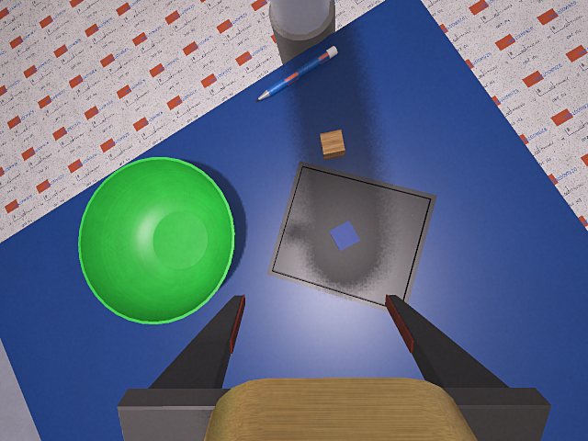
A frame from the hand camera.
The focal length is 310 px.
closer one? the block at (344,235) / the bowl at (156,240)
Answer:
the block
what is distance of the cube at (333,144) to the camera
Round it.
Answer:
15 inches
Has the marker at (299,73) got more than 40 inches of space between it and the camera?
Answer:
no
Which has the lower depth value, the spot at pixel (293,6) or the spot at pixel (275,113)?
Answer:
the spot at pixel (293,6)
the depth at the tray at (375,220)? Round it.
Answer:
16 inches
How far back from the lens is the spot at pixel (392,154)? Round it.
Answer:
16 inches
